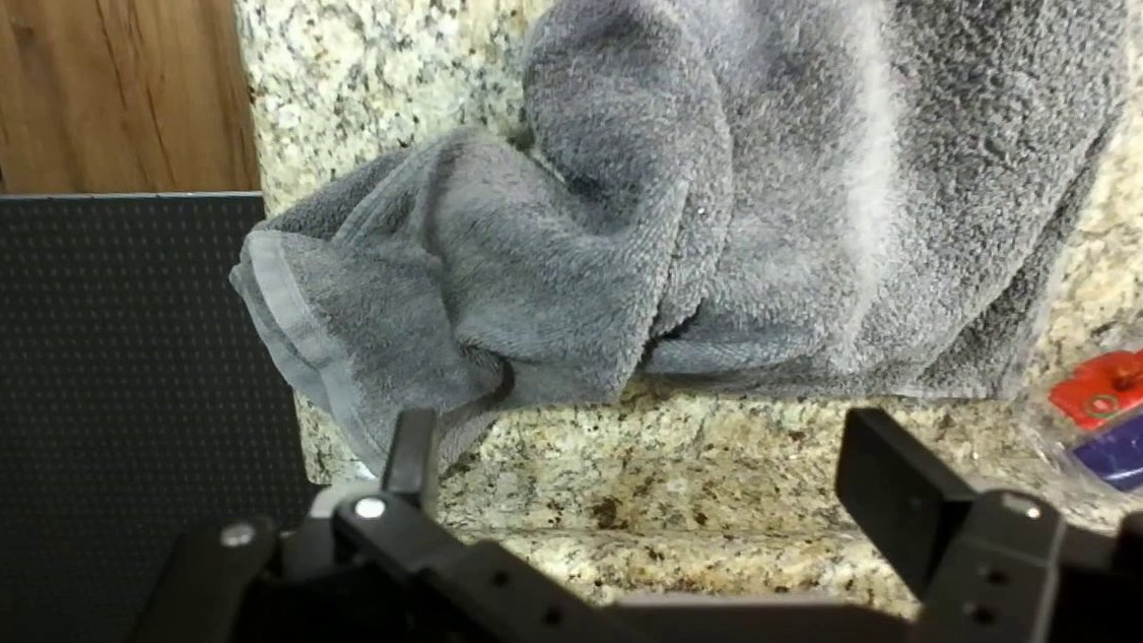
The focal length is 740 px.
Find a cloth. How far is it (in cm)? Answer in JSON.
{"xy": [550, 273], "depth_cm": 28.9}
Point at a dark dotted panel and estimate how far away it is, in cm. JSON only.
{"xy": [123, 302], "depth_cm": 137.6}
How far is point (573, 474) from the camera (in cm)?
47.9
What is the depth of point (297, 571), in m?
0.110
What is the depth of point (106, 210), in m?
1.305
